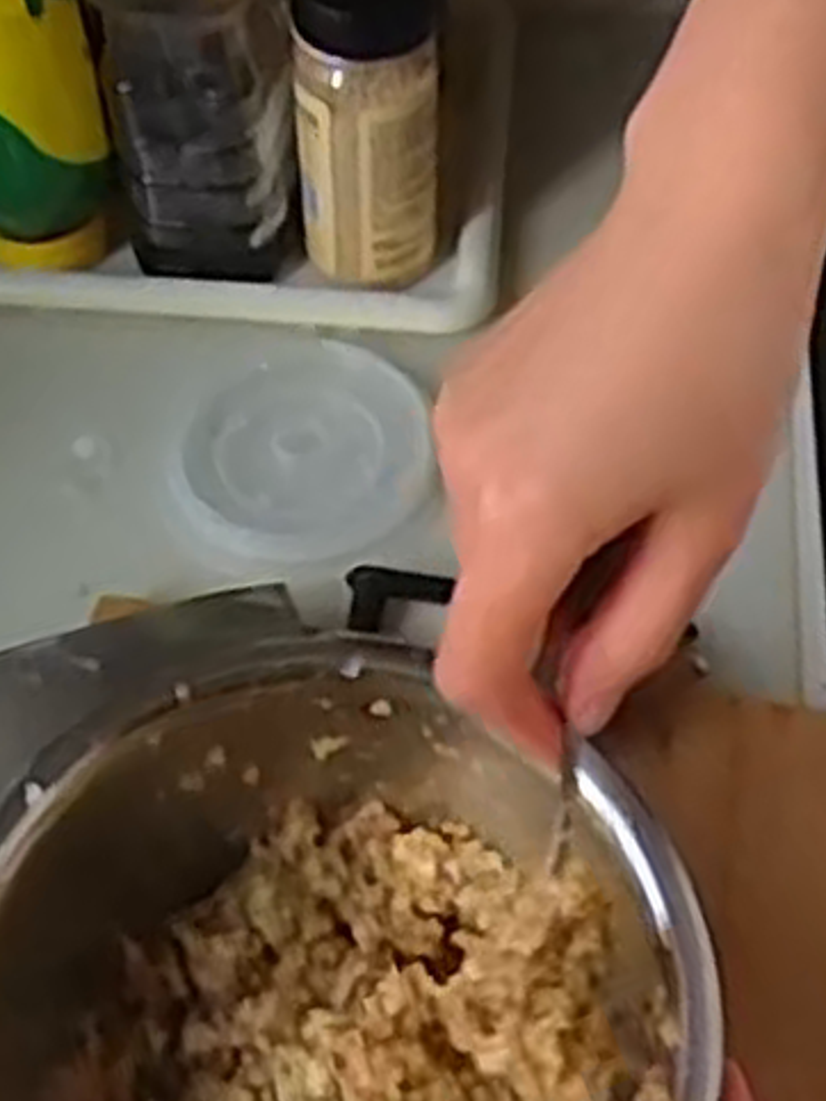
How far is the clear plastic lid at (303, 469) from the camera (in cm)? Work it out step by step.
Endpoints: (172, 456), (434, 456)
Physical size ≈ 10.4 cm
Size in pixels = 434 − 172 = 262 px
Focal length ≈ 1600 px
Depth = focal length × physical size / size in pixels = 1600 × 10.4 / 262 = 63.5 cm
